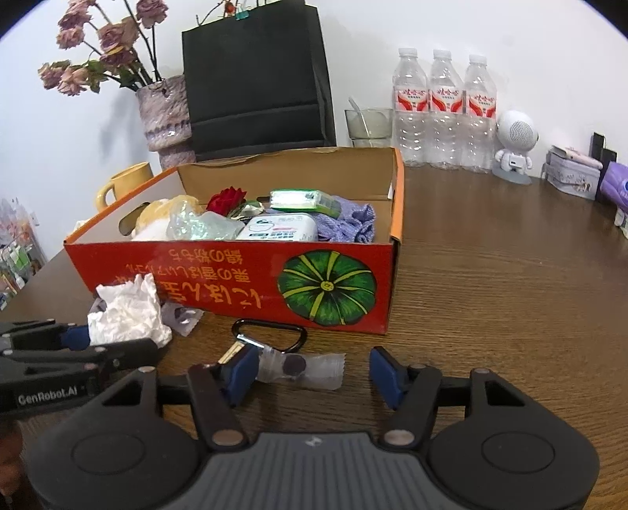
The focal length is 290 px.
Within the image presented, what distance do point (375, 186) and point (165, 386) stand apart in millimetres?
330

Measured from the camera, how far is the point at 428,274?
234 mm

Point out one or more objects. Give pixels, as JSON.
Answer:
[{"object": "clear wrapped candy", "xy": [298, 367]}]

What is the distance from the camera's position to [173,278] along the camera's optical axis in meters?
0.202

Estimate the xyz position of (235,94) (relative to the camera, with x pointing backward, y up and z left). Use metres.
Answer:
(-0.414, 0.323, 0.139)

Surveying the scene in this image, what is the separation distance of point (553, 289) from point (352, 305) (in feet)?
0.633

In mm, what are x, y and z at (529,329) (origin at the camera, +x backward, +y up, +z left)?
(-171, -35, -157)

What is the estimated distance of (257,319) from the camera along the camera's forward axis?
0.680ft

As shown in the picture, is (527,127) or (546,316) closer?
(546,316)

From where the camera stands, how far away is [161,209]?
27.5 cm

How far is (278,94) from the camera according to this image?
1.309ft

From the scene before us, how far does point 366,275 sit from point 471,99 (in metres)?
0.443

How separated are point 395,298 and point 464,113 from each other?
0.403 meters

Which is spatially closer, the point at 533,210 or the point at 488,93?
the point at 533,210

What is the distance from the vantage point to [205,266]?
18.3 cm

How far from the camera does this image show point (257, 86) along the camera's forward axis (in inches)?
15.65

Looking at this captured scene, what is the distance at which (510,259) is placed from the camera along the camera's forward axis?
239 millimetres

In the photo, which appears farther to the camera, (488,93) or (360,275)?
(488,93)
